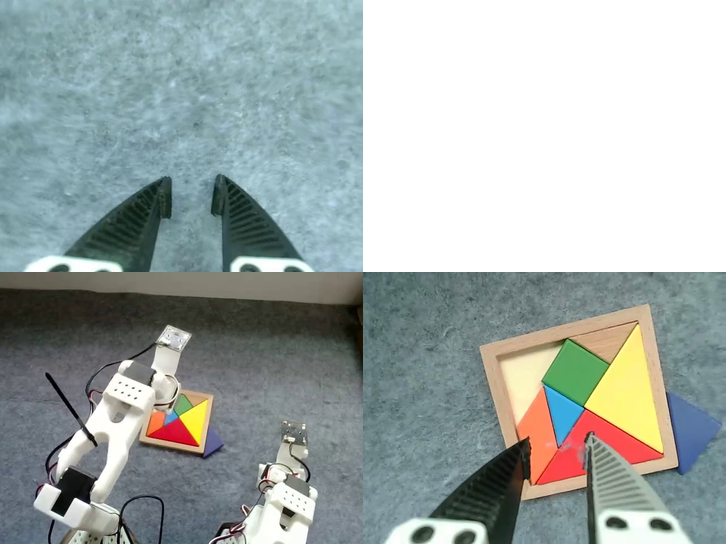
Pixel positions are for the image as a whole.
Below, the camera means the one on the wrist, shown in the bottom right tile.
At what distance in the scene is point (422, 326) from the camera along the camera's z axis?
0.188m

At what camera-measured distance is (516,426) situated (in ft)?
0.625

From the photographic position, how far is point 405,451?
0.201 meters

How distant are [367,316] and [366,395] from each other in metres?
0.059

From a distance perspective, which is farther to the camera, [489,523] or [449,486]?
[449,486]

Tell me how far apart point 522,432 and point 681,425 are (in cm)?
11.5

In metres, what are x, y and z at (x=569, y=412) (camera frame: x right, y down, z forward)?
(0.018, 0.003, 0.183)

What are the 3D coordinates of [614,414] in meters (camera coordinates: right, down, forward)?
(0.050, 0.005, 0.182)

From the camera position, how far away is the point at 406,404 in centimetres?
19.6

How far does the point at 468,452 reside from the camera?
0.199 meters

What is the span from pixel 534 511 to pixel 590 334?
0.142 meters

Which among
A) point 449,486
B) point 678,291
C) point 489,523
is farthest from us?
point 449,486

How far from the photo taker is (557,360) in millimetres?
178

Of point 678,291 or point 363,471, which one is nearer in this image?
point 678,291

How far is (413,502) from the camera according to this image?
207 mm

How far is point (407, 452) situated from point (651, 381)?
0.191 metres

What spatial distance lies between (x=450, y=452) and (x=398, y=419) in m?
0.047

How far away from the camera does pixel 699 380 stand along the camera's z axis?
7.33 inches

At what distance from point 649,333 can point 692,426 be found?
0.242 ft

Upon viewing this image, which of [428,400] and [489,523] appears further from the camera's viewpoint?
[428,400]

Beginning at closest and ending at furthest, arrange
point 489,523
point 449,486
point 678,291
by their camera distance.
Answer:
point 489,523
point 678,291
point 449,486

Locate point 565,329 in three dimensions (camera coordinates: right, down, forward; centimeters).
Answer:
(1.5, -5.4, 17.7)

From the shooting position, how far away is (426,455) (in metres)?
0.201
